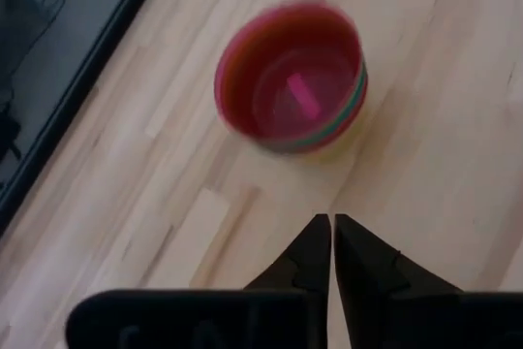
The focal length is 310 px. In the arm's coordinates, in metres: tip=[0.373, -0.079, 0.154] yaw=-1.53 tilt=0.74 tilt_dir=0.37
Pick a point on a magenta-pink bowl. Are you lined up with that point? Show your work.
Magenta-pink bowl: at (295, 82)
Spot straight below the gripper: (376, 265)
Offset right in the picture ≈ -0.055 m
Offset up in the picture ≈ 0.154 m
Picture right, in the arm's axes = (cos(yaw), sin(yaw)) = (cos(-1.53), sin(-1.53)) = (0.041, -0.999)
Picture up, in the arm's axes = (-sin(yaw), cos(yaw)) = (0.999, 0.041)
Move = offset right × picture right + offset up × picture up = -0.055 × (0.041, -0.999) + 0.154 × (0.999, 0.041) = (0.152, 0.061) m
New position = tip + move = (0.373, -0.079) + (0.152, 0.061) = (0.525, -0.018) m
Length of the move = √(0.152² + 0.061²) = 0.164 m
Lined up (within 0.02 m)? 0.164 ≥ 0.02, so no
